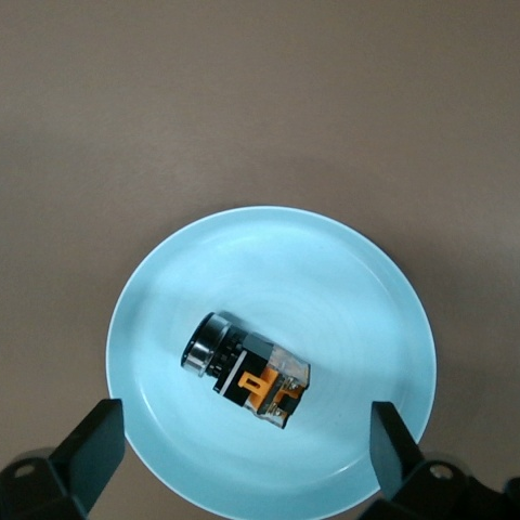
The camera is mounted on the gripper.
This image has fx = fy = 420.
> gripper has to go left to reach the light blue plate at (302, 281)? Answer yes or no.
No
> Along the approach axis only, how far from the fingertips to the light blue plate at (302, 281)? Roughly is fine. Use a full sentence.
The approach depth from the fingertips to the light blue plate at (302, 281) is about 3 inches.
> Tell me whether the hand should shift up or down, as the wrist camera sees it, to point at the light blue plate at (302, 281). Use a full sentence.
Pointing the TCP at the light blue plate at (302, 281) means moving it in the image up.
